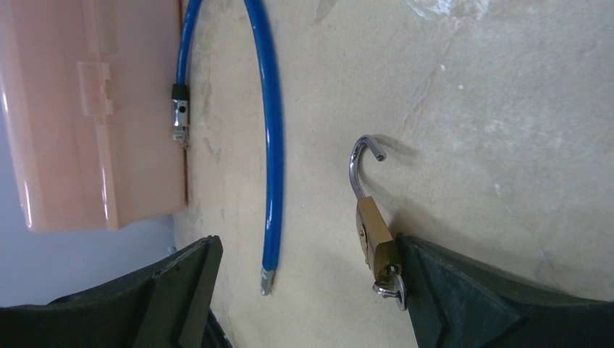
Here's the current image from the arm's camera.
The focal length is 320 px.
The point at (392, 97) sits 153 mm from the camera.
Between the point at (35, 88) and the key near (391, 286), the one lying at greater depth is the point at (35, 88).
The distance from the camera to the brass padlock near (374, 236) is 139 mm.
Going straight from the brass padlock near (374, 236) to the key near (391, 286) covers 24 mm.
